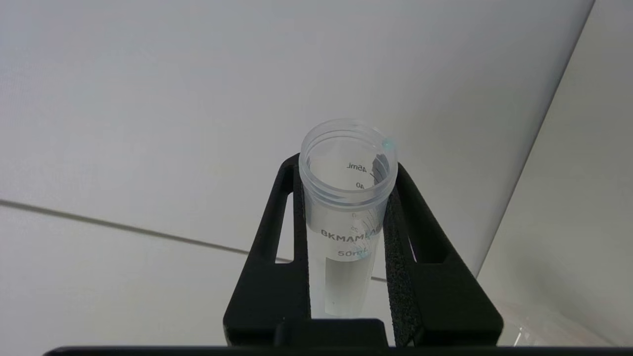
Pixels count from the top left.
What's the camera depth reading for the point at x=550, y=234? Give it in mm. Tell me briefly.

About 332 mm.

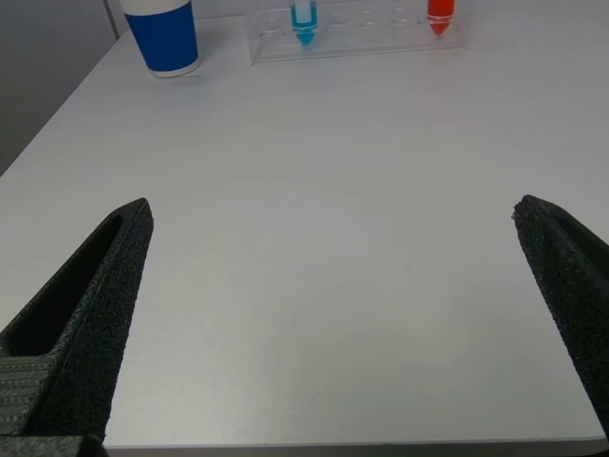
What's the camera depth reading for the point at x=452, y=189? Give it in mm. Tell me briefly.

About 324 mm.

